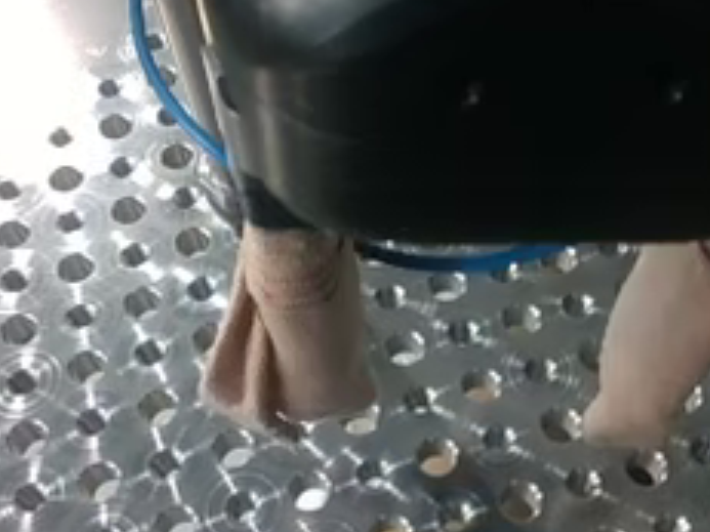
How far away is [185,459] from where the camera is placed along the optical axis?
0.669ft

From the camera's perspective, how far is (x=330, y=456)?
0.201 metres

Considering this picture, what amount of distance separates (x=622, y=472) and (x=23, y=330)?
0.462ft

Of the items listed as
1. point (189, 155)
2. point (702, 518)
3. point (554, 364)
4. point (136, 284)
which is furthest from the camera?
point (189, 155)

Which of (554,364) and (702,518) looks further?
(554,364)

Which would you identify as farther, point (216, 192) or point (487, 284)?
point (216, 192)

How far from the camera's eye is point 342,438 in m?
0.203

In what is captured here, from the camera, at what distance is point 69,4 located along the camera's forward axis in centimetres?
28.6

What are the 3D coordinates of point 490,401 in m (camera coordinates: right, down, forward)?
(0.030, 0.030, 0.205)

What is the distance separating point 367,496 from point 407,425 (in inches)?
0.72

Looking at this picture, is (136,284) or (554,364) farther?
(136,284)

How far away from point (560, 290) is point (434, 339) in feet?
0.108

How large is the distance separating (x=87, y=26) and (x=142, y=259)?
84mm

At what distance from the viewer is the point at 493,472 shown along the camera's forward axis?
196 millimetres

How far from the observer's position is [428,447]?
200mm

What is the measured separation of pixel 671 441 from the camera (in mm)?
196

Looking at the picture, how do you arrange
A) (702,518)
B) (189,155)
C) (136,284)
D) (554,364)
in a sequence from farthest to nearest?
(189,155) → (136,284) → (554,364) → (702,518)

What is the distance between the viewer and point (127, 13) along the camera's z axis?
0.282 m

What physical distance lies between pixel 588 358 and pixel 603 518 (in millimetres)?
38

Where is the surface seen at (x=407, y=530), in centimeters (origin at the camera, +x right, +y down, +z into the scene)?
(1.1, 5.5, 19.1)

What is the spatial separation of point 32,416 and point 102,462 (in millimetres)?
21

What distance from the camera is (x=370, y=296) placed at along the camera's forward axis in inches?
8.76

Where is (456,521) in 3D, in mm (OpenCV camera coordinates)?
(21, 53, 191)
